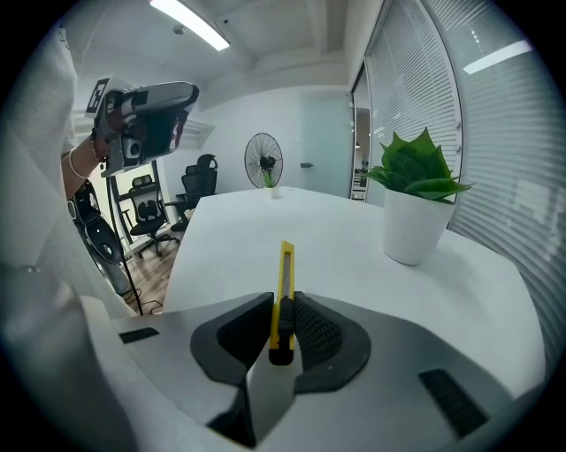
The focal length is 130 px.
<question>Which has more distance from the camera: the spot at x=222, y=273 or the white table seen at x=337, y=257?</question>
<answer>the white table seen at x=337, y=257</answer>
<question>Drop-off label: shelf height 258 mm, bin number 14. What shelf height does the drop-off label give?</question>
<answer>The label gives a shelf height of 258 mm.</answer>
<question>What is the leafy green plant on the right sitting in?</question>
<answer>A white pot</answer>
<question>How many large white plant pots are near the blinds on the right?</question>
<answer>There is one large white plant pot near the blinds.</answer>
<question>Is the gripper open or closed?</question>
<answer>The gripper is closed on the object between its fingers.</answer>
